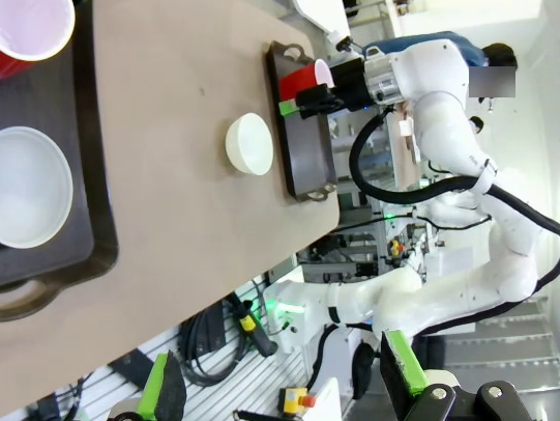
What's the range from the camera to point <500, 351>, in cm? 382.7 cm.
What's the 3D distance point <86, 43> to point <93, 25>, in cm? 2.5 cm.
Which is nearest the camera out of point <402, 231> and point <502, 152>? Point <402, 231>.
